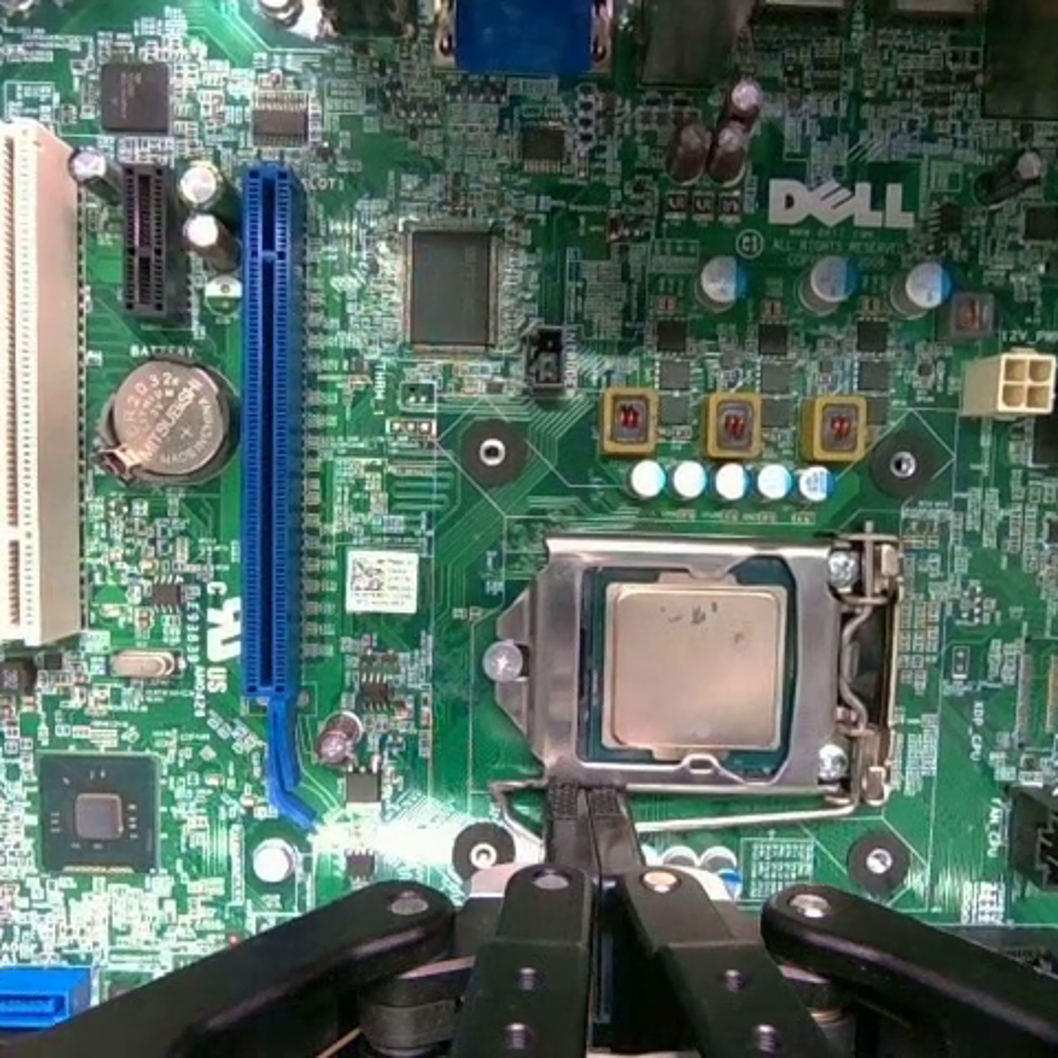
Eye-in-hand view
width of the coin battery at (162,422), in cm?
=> The coin battery at (162,422): about 2.3 cm.
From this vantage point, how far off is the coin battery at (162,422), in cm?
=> Approximately 15.2 cm.
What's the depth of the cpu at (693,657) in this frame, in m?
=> Roughly 0.157 m from the viewpoint.
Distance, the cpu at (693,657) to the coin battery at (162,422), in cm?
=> Roughly 10.3 cm.
